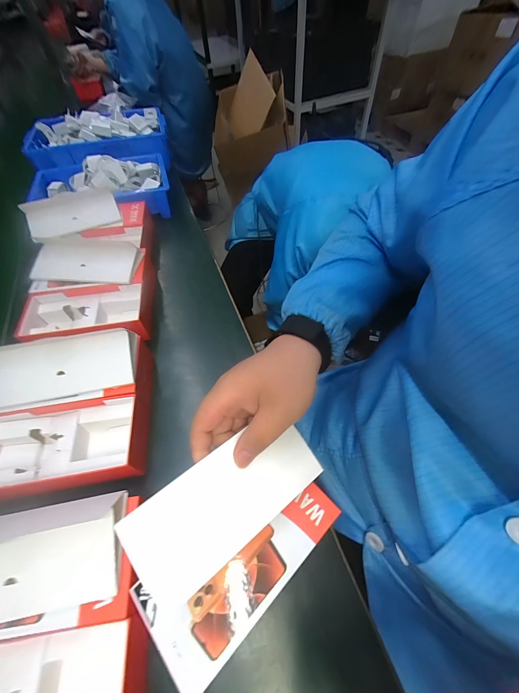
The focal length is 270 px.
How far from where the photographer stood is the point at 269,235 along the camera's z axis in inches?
36.40

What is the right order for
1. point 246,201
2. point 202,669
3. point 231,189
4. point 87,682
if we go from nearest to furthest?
point 202,669 < point 87,682 < point 246,201 < point 231,189

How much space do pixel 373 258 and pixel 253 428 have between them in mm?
229

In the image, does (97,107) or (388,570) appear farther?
(97,107)

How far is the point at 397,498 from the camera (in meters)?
0.257

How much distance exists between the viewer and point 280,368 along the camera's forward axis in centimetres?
24.6

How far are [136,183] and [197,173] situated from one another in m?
1.292

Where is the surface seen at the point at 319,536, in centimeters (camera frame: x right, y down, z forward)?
(5.6, 17.8, 25.5)

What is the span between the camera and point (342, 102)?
2.087 m

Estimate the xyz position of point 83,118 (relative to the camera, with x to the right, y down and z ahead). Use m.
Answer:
(-0.500, -0.645, 0.773)

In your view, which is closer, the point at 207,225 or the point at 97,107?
the point at 97,107

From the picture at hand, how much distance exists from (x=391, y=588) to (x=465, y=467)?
190mm

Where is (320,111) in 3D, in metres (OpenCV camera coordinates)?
(0.459, -1.765, 2.052)

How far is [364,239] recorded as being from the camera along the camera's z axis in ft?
1.033

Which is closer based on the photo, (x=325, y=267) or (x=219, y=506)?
(x=219, y=506)

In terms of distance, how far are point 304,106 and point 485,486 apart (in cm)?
246.4

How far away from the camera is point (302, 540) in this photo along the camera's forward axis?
25.4 centimetres

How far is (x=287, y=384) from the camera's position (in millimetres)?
240

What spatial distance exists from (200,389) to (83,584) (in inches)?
9.20

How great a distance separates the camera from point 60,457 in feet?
1.051

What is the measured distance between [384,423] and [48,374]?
0.426 metres

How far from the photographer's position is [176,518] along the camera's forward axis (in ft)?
0.725

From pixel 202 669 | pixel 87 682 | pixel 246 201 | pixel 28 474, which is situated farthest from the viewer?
pixel 246 201
